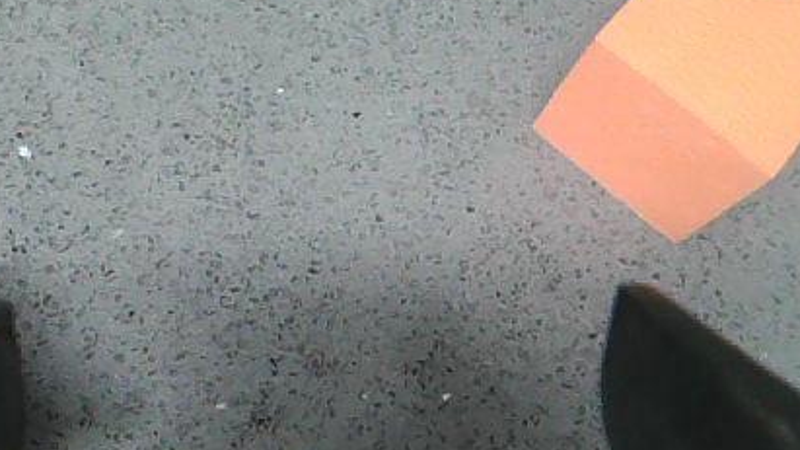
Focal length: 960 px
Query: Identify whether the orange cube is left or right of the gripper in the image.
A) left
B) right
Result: B) right
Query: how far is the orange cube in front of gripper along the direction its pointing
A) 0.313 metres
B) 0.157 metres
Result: B) 0.157 metres
